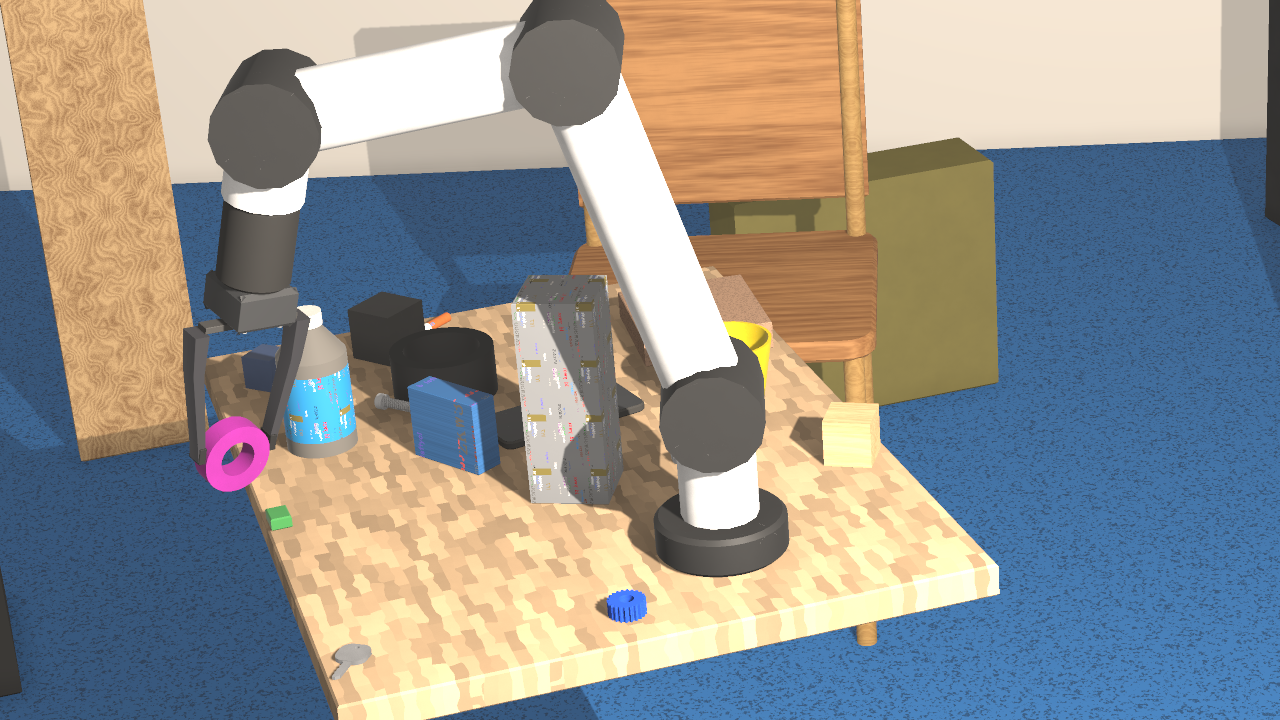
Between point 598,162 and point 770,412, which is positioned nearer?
point 598,162

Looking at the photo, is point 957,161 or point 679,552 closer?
point 679,552

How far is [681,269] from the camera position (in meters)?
2.15

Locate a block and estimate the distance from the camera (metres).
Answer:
[851,434], 2.389 metres

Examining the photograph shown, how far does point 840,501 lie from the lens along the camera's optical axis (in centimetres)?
234.1

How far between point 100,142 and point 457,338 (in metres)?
1.75

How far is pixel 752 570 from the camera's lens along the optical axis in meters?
2.23

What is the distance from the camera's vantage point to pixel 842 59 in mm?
3721

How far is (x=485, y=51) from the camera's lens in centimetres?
207.7

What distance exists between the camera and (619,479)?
95.00 inches

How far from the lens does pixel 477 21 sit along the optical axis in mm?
5493

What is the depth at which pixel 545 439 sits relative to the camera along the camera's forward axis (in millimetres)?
2354

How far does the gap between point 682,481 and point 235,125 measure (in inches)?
18.99

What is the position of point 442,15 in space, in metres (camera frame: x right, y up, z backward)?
(-0.410, 0.714, -5.494)

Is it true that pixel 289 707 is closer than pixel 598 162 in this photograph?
No

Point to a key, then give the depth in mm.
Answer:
(350, 657), 2143 mm

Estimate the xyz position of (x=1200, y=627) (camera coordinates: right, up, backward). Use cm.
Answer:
(76.9, -36.7, -363.7)

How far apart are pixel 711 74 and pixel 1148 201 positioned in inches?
65.32

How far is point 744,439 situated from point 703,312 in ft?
0.36
